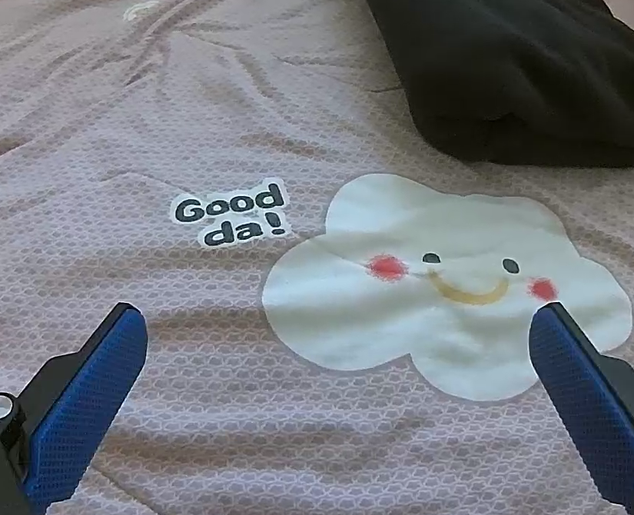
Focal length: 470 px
What is the range offset of the spot at (336, 38) behind the spot at (439, 144)? In mm, please. Leave out the unit. 62
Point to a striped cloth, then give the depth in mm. Not visible
Find the pink bedspread. Give the pixel, then the depth in mm. (104, 91), 239 millimeters
Using depth, how far is the spot at (50, 209) from the spot at (581, 506)? In mm, please. Leave out the unit. 241
